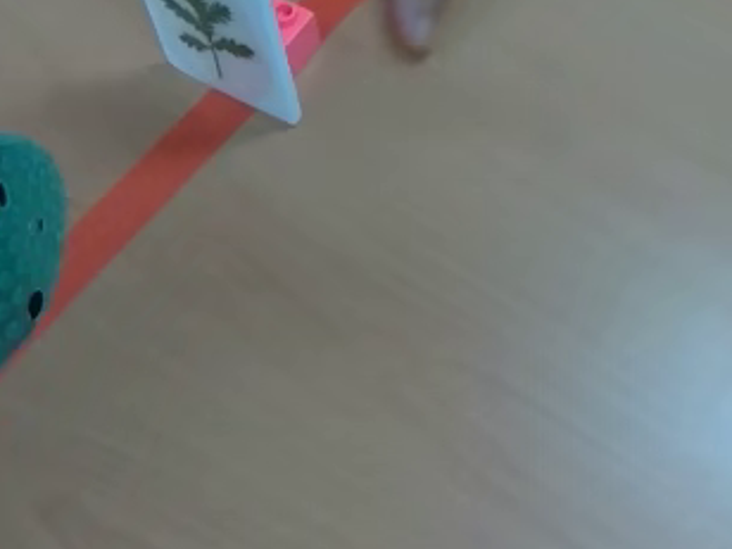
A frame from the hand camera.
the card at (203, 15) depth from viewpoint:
32 cm
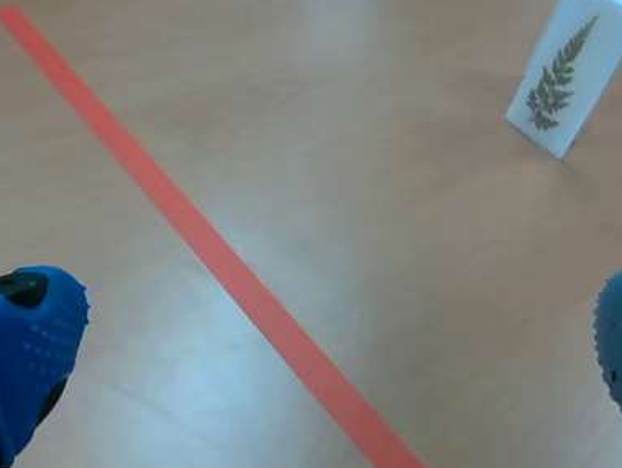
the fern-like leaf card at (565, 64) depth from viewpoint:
46 cm
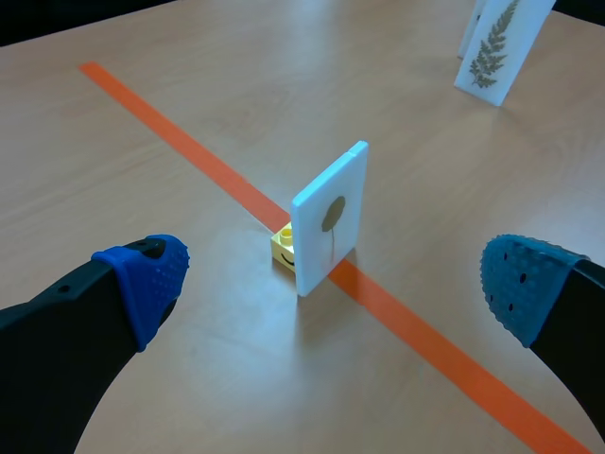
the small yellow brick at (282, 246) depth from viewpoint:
23 cm
